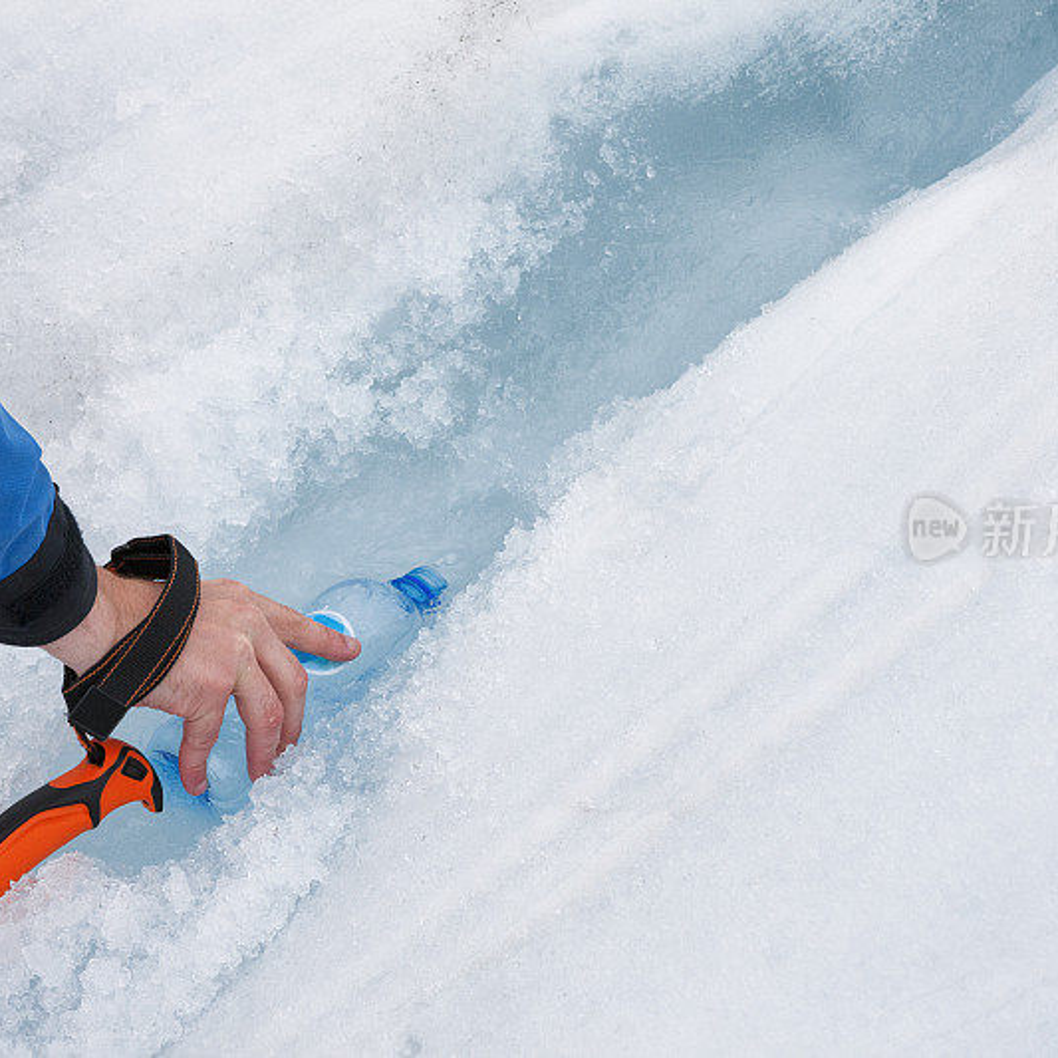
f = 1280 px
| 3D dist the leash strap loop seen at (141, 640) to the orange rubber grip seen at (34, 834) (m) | 0.158 |
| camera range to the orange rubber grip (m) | 0.650 |
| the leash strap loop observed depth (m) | 0.566 |
